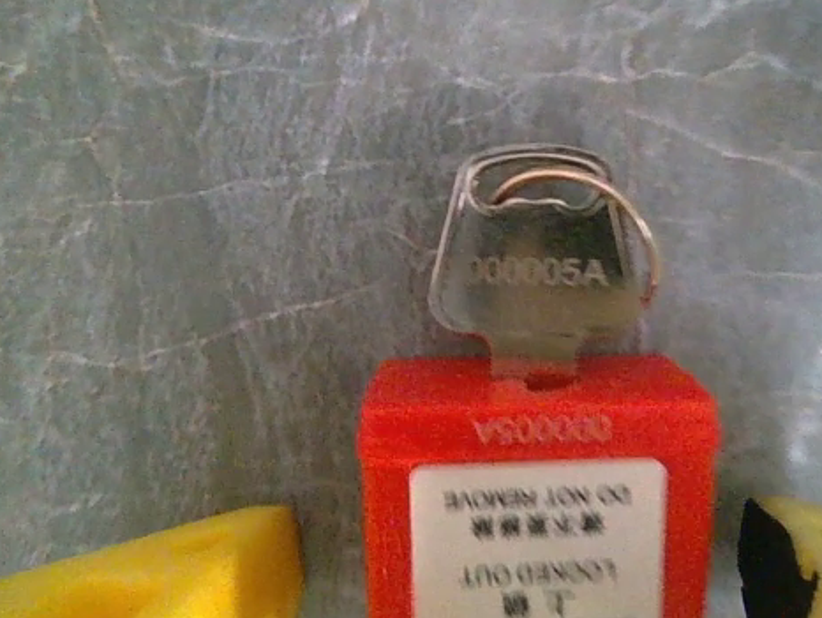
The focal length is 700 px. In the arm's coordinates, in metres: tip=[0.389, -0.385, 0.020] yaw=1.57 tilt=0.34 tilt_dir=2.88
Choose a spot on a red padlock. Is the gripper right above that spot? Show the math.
Red padlock: at (538, 435)
Going straight down, the gripper lands at: (517, 534)
Gap right in the image: about 0.001 m
Gap up in the image: about 0.020 m
Image right, in the arm's axes = (cos(yaw), sin(yaw)) = (cos(1.57), sin(1.57)) = (0.001, 1.000)
Image up, in the arm's axes = (-sin(yaw), cos(yaw)) = (-1.000, 0.001)
Move = gap right * image right + gap up * image up = 0.001 * (0.001, 1.000) + 0.020 * (-1.000, 0.001) = (-0.020, 0.001) m
Target = tip + move = (0.389, -0.385) + (-0.020, 0.001) = (0.369, -0.384) m
Length of the move = sqrt((-0.020)^2 + 0.001^2) = 0.02002 m
Lined up (within 0.02 m)? 0.02002 >= 0.02, so no
